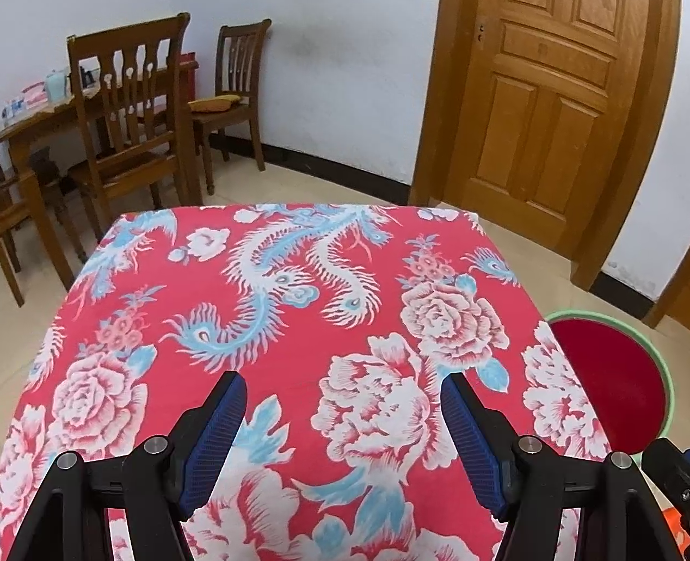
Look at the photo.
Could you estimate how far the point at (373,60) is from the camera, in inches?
51 in

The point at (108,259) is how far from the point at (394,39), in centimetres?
143 cm

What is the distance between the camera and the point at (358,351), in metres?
0.29 m

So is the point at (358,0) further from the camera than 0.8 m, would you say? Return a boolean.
true

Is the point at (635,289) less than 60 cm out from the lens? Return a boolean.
false

